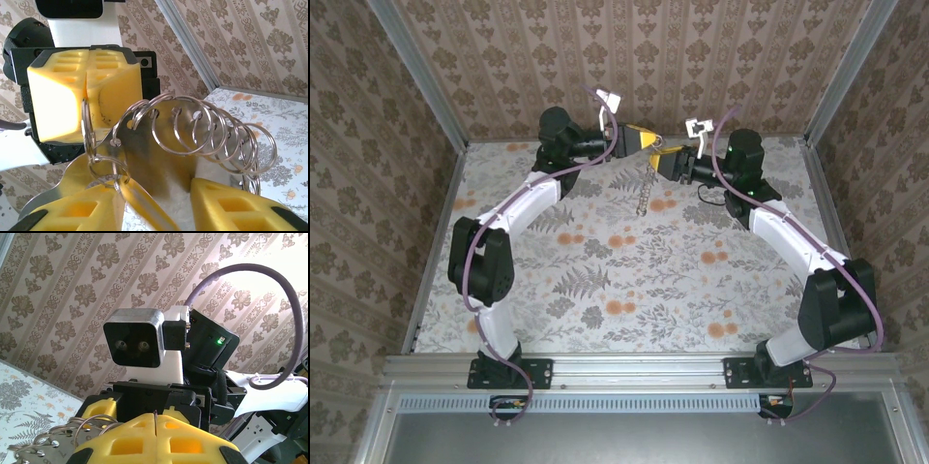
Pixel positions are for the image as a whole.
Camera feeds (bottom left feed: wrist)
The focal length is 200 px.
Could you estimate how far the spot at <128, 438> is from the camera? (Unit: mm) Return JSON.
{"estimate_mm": 71}
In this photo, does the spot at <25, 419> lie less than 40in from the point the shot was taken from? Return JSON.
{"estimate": true}
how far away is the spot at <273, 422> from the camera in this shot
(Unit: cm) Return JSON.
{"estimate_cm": 42.0}
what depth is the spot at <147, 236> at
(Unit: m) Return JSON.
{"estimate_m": 0.577}
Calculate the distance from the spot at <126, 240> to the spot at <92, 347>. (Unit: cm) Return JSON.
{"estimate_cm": 34.8}
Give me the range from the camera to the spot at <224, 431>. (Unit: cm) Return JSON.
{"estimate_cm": 86.0}
